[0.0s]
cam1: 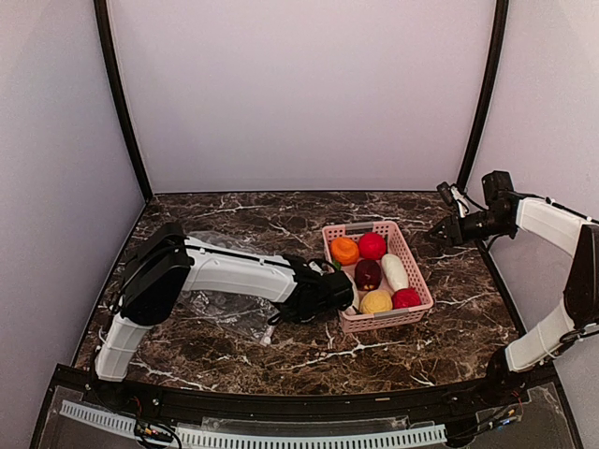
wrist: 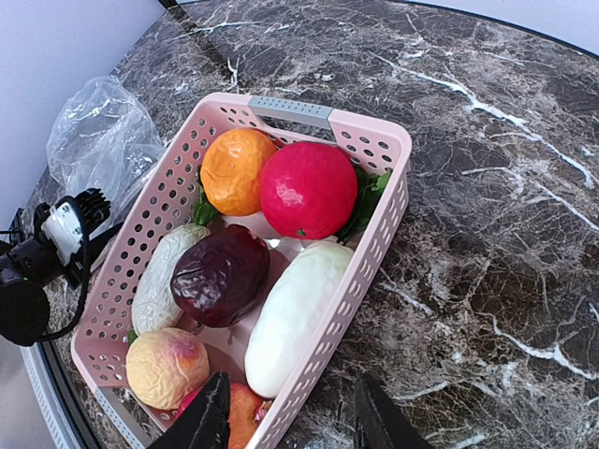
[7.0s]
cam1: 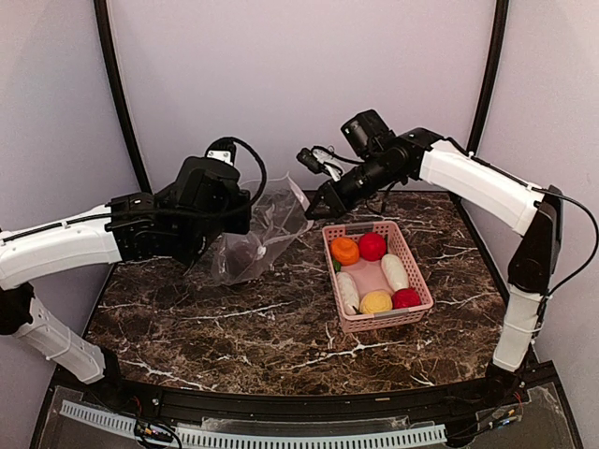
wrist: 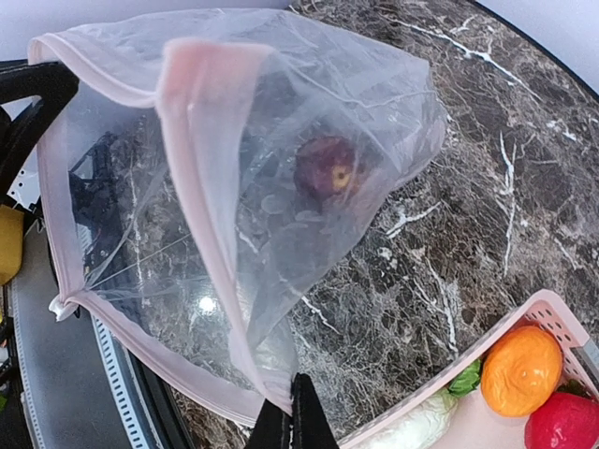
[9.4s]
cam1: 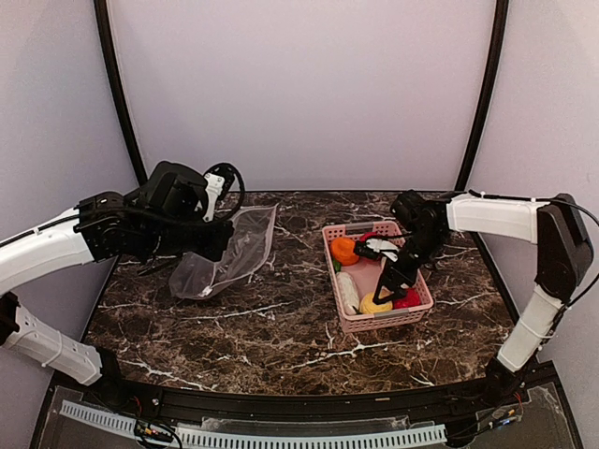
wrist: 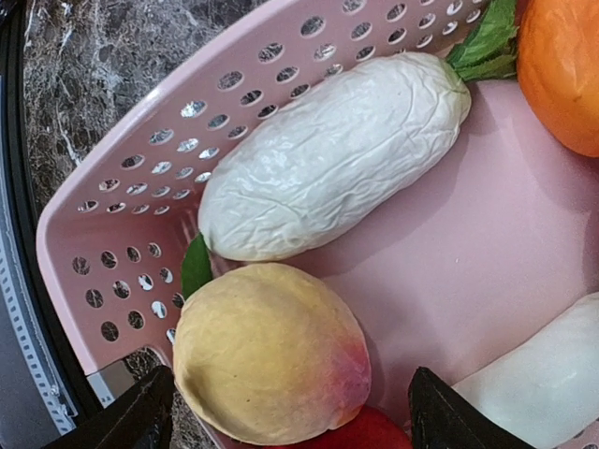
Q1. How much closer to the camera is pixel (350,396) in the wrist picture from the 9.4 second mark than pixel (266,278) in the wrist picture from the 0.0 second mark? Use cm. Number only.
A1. 16.6

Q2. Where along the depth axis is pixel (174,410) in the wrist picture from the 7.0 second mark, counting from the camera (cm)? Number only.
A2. 36.4

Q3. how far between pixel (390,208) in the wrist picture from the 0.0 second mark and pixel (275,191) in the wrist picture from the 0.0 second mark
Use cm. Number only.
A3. 8.1

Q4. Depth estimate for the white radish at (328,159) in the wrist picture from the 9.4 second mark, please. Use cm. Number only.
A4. 10.2

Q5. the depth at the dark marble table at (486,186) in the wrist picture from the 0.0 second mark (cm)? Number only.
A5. 23.3

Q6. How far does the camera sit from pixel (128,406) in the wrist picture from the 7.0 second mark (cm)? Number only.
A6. 38.9

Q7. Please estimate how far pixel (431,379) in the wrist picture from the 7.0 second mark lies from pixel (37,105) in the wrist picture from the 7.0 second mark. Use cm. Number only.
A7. 35.7

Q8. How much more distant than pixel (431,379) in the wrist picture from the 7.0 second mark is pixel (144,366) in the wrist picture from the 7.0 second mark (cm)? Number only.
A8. 13.2

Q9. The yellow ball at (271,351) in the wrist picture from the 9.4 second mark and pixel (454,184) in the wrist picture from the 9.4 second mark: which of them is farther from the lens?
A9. pixel (454,184) in the wrist picture from the 9.4 second mark

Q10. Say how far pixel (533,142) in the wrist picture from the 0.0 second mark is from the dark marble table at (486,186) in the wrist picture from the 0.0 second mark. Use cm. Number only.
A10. 6.9

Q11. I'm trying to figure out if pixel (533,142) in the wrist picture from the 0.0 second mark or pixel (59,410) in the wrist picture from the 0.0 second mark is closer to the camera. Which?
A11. pixel (533,142) in the wrist picture from the 0.0 second mark

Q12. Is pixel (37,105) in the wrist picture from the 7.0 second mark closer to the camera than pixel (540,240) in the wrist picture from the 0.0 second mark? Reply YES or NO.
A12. YES

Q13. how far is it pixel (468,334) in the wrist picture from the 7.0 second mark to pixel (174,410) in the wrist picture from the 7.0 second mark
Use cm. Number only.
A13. 37.3

